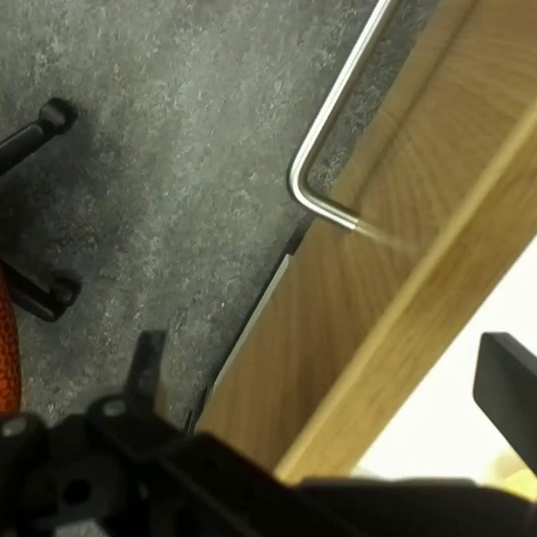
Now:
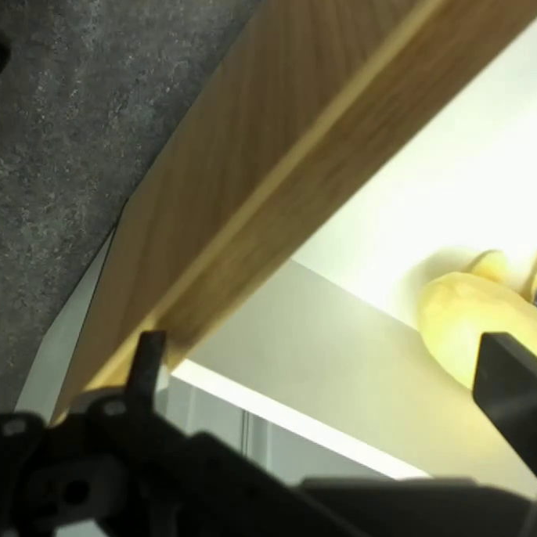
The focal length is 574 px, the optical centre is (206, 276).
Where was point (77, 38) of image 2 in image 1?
[139, 269]
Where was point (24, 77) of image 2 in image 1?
[93, 306]
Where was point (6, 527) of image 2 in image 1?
on the gripper
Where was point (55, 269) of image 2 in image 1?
hidden
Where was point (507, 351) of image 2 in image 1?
on the gripper
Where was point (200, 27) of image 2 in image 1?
[246, 249]
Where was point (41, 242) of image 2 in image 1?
hidden
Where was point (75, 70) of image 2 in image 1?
[138, 296]
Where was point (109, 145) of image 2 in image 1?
[171, 360]
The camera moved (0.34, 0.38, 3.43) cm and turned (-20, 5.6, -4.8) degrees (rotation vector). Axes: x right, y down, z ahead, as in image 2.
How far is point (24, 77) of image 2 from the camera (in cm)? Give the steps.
Same point in image 1: (93, 306)
Lens distortion: small
Without the rotation = (93, 306) rotated by (20, -5.6, 4.8) degrees = (32, 86)
Parallax in y = 86 - 77 = 9 px, too small to triangulate
Estimated depth: about 102.6 cm
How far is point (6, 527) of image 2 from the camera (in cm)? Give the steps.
Same point in image 1: it moves with the camera, so can't triangulate
Estimated depth: about 8.5 cm
